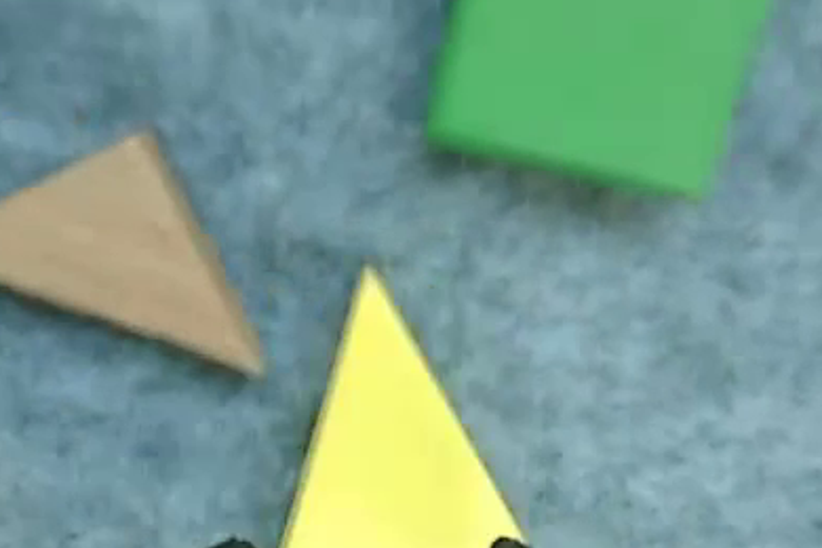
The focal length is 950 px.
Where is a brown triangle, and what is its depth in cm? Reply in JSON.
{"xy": [104, 241], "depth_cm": 12.2}
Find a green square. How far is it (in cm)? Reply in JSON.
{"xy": [610, 5], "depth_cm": 11.2}
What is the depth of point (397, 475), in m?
0.139
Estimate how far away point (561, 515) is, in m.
0.142
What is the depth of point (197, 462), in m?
0.140
